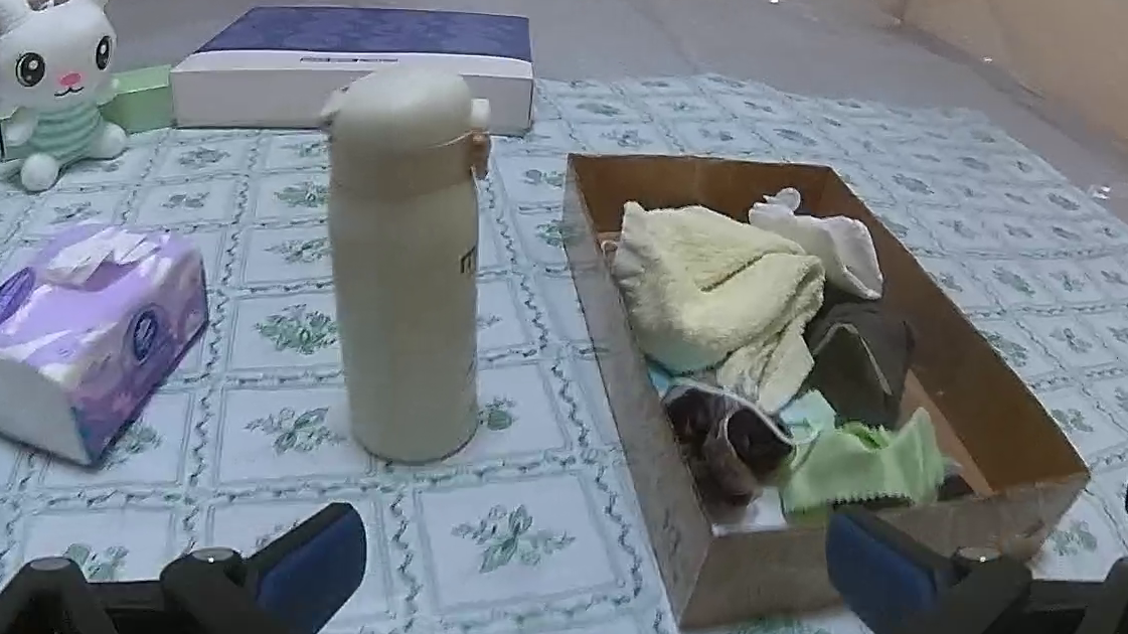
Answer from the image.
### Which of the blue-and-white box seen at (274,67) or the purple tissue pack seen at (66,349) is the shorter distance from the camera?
The purple tissue pack

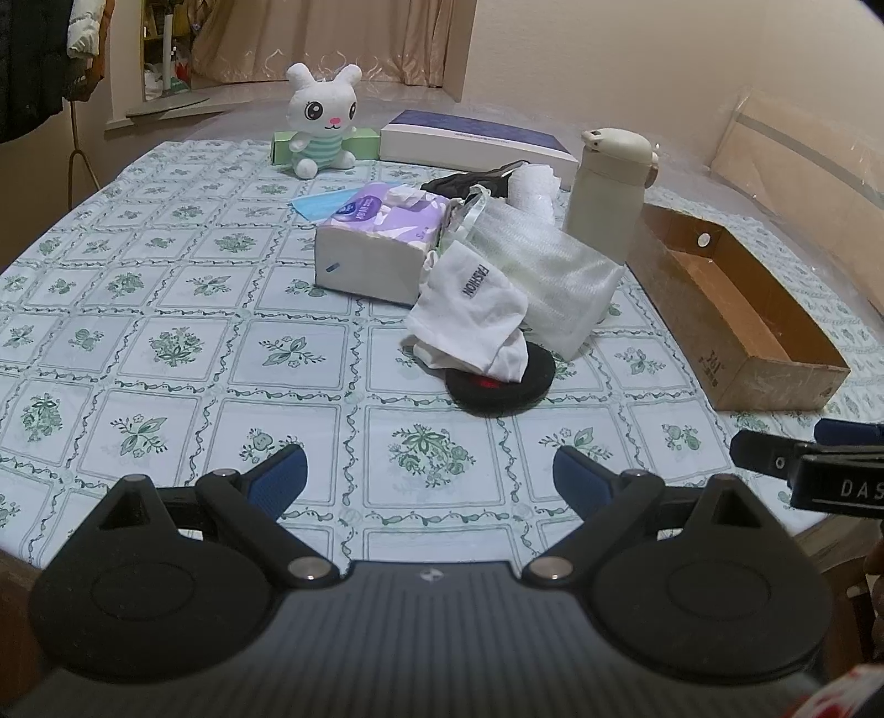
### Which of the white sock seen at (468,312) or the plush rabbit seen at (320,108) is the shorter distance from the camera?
The white sock

